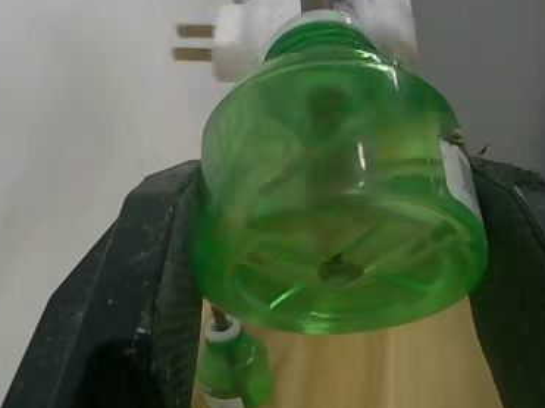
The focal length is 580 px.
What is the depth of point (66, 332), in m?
0.06
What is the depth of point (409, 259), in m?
0.08
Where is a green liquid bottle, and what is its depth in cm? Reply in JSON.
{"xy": [343, 226], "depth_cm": 7.4}
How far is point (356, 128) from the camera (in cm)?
7.6
